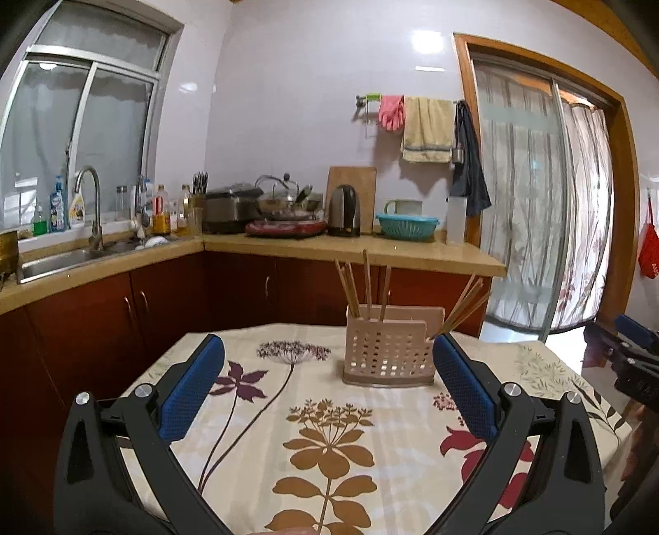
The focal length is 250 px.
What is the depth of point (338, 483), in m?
0.236
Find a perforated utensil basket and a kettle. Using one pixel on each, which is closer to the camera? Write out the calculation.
Perforated utensil basket: pixel (392, 352), depth ≈ 42.3 cm
Kettle: pixel (344, 214), depth ≈ 107.1 cm
Depths: 42.3 < 107.1
Answer: perforated utensil basket
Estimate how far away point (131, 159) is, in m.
1.133
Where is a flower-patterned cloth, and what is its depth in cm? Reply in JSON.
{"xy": [284, 445], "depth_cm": 30.0}
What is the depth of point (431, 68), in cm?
102.5
